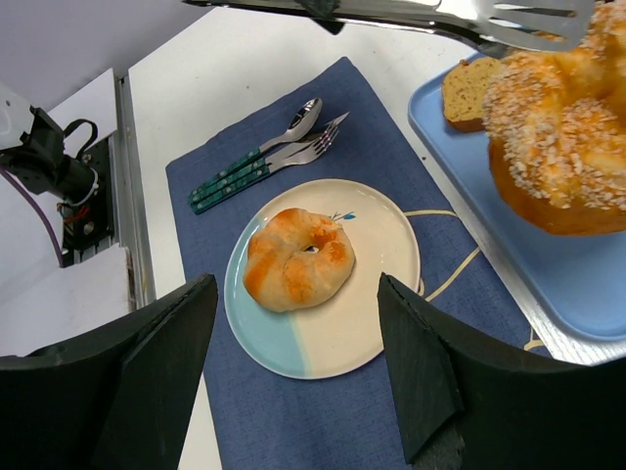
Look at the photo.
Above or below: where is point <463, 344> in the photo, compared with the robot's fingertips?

below

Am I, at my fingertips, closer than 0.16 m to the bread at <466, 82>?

no

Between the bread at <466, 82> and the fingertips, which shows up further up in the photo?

the bread at <466, 82>

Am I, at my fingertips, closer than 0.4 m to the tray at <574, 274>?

yes

